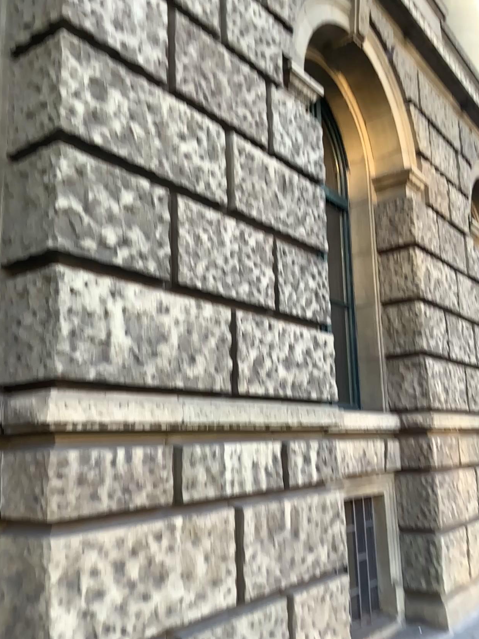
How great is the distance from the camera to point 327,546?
12.2 ft

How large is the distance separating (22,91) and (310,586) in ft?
9.84

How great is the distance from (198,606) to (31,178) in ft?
6.62

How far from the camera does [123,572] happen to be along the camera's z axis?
2.41m

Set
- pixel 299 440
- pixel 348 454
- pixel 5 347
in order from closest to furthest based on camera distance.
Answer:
pixel 5 347
pixel 299 440
pixel 348 454

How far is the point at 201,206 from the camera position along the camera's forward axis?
3.16 m

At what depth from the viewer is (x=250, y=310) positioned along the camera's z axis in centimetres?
340

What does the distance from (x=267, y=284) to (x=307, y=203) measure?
86cm

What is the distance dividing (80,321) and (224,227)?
116 cm

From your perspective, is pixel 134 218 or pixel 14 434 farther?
pixel 134 218

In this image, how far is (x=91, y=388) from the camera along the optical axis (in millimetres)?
2427

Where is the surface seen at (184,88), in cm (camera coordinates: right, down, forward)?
(-29, -120, 319)

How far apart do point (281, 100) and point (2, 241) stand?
2.29m

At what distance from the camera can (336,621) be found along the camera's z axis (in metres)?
3.70

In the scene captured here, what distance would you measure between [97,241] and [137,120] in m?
0.69

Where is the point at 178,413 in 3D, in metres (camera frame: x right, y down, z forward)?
(-0.28, 0.43, 2.77)

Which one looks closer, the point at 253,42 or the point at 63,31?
the point at 63,31

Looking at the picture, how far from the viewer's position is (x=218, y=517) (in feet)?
9.65

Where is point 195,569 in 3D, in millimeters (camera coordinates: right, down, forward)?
(-200, 1137, 2761)

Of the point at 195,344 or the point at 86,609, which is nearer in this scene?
the point at 86,609

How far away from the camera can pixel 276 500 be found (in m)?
3.36

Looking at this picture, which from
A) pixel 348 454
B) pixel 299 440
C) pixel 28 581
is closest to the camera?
pixel 28 581

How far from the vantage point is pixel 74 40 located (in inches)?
104
